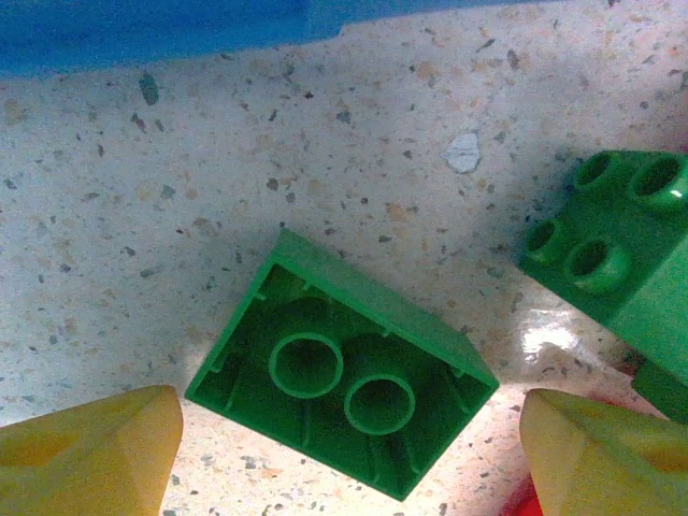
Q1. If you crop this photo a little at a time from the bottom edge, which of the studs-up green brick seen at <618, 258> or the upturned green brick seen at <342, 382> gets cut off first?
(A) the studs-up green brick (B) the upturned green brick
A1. (B)

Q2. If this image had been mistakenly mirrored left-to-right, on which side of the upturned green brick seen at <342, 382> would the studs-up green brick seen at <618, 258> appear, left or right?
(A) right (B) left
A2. (B)

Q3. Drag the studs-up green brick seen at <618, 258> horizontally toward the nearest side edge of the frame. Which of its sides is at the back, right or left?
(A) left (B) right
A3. (A)

